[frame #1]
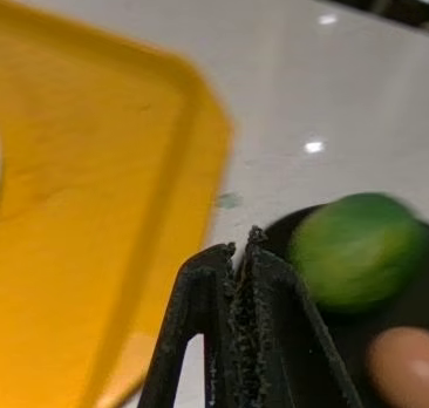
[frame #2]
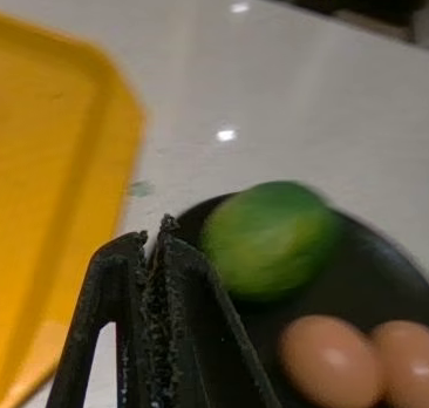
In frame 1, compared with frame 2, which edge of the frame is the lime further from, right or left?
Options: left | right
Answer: left
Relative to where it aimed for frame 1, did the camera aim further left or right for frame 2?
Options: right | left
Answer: right
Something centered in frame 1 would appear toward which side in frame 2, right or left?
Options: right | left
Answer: left
